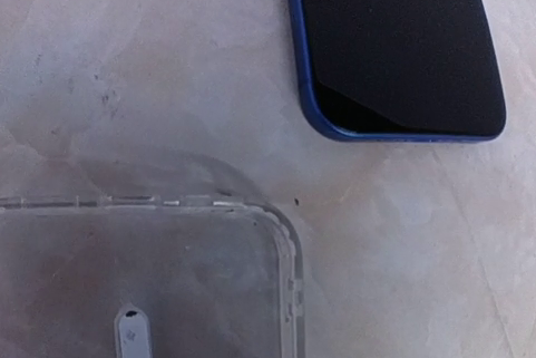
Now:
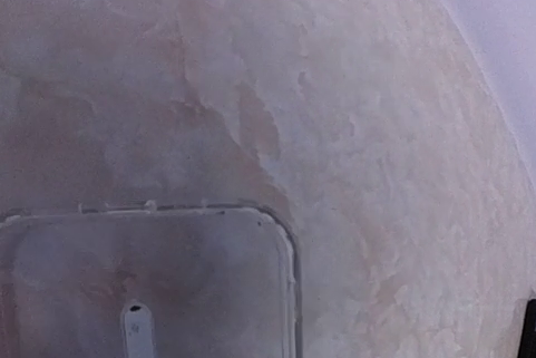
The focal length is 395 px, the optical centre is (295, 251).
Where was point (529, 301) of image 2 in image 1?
out of view
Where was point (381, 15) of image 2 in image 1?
out of view
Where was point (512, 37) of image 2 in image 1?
out of view
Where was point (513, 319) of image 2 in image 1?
out of view
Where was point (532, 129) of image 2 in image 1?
out of view
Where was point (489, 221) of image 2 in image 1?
out of view
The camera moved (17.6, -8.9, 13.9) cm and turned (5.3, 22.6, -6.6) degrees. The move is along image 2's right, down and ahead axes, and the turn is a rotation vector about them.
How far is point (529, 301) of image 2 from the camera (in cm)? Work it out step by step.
Match in image 1: out of view, so can't triangulate
Depth ≈ 34.9 cm
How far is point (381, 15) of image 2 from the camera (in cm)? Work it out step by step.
Match in image 1: out of view, so can't triangulate
Depth ≈ 18.2 cm
